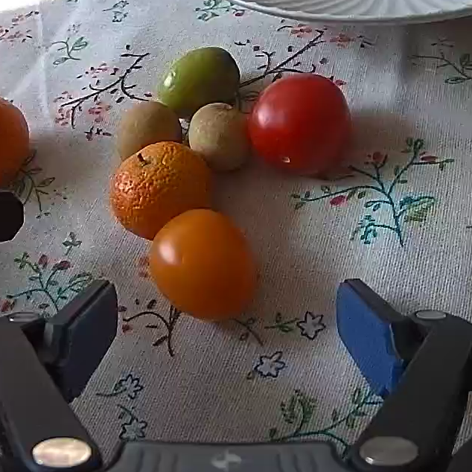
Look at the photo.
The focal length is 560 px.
A gripper closing on the orange tomato seen at column 201, row 259 needs an opening of about four centimetres.
The real-world width of the red tomato seen at column 301, row 128 is close to four centimetres.
The actual distance between the red tomato seen at column 301, row 128 and the orange tomato seen at column 201, row 259 is close to six centimetres.
